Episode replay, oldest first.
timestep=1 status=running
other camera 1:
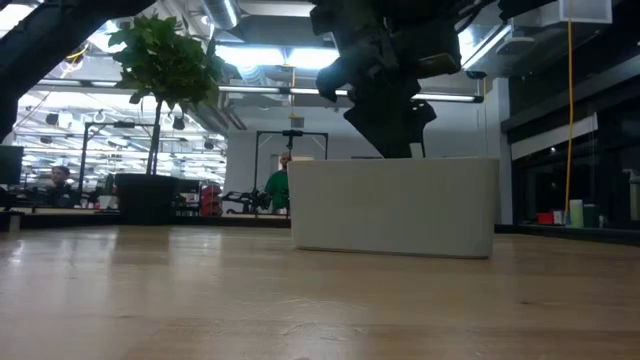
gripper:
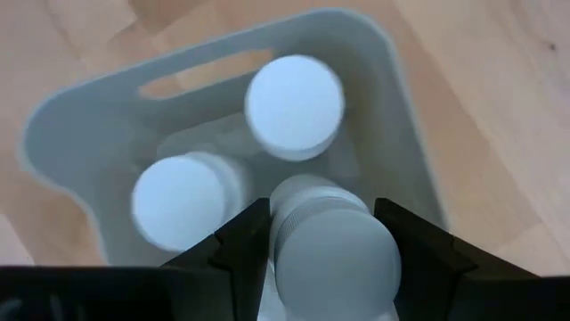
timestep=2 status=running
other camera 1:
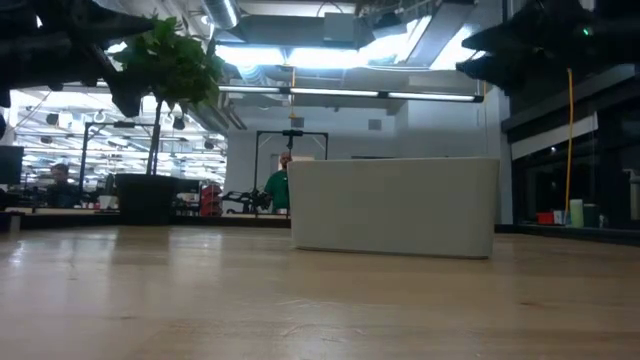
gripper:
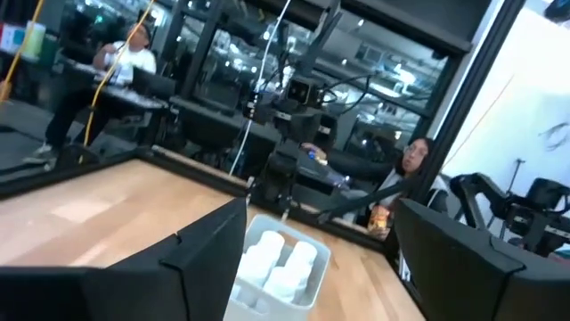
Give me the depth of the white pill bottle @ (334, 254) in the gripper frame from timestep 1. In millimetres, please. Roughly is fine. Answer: 75
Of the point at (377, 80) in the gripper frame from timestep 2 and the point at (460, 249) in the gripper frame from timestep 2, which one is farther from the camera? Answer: point at (377, 80) in the gripper frame from timestep 2
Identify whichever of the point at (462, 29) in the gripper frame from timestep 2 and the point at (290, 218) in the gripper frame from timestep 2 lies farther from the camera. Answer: point at (462, 29) in the gripper frame from timestep 2
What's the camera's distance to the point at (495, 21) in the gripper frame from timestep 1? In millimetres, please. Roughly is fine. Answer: 174
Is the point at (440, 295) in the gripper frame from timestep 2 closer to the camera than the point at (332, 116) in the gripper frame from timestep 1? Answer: yep
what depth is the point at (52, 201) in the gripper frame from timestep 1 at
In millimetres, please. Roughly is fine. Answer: 179
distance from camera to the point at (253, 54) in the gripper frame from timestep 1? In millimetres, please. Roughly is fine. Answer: 177
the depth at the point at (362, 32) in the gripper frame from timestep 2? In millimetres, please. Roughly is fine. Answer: 3333
